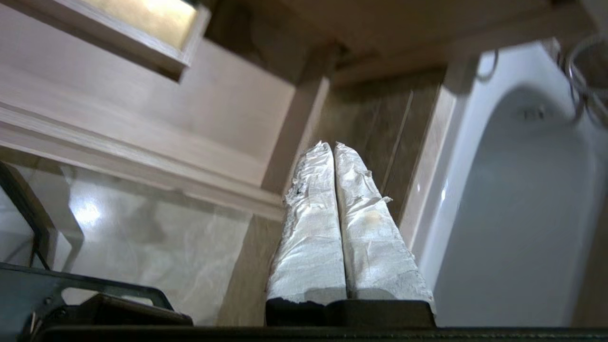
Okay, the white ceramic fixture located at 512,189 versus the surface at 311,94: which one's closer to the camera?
the surface at 311,94
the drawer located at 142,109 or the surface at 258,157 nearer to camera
the drawer located at 142,109
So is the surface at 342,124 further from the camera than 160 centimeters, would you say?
no
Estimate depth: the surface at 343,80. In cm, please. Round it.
75 centimeters
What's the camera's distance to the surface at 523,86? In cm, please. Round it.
65 centimeters
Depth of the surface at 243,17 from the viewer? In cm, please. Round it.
68 centimeters
